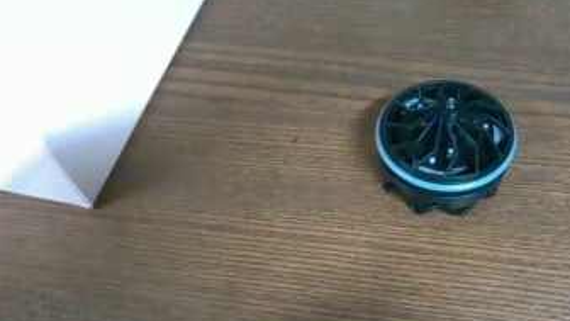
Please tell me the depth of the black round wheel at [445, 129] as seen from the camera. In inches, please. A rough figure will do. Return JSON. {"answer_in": 8}
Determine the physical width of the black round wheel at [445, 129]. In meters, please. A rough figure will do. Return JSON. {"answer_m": 0.05}
